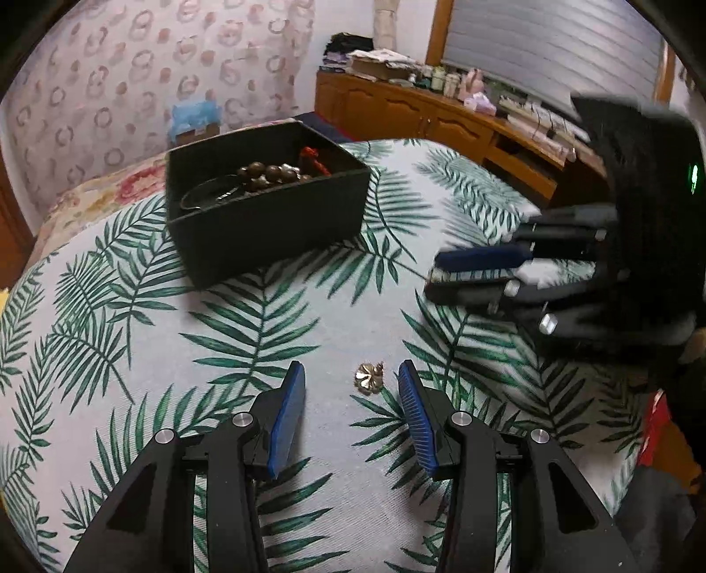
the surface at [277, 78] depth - 1.431 metres
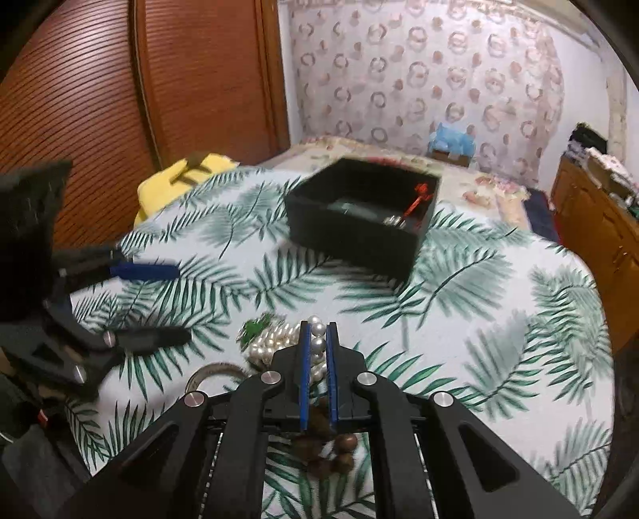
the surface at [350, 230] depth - 0.203 metres
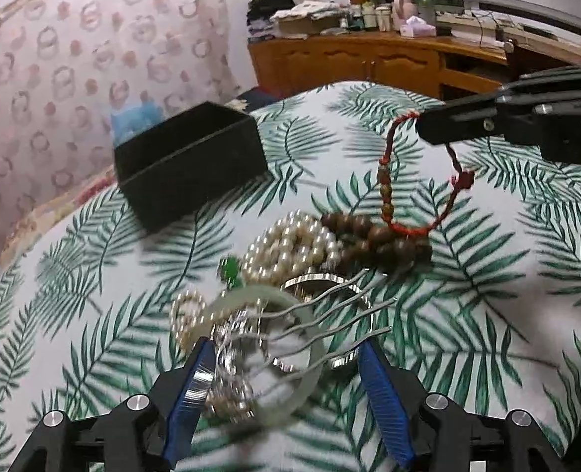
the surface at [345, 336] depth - 0.150 metres
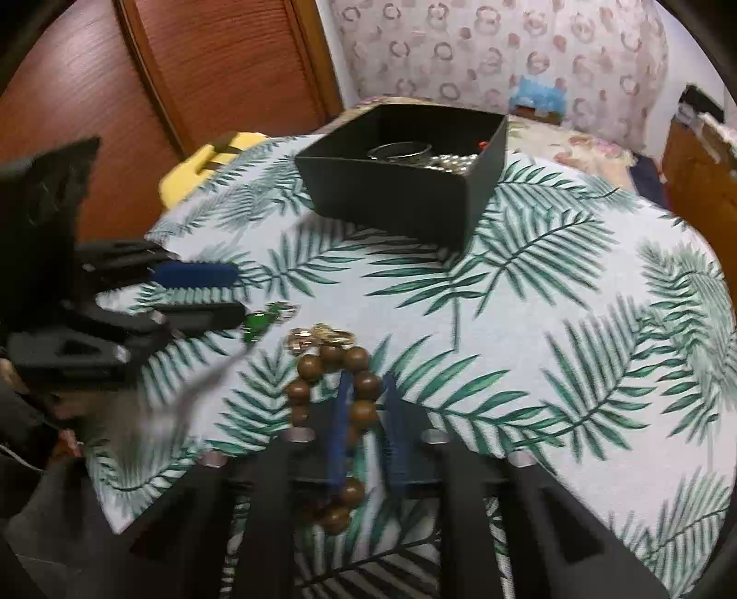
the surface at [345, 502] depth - 0.098 metres
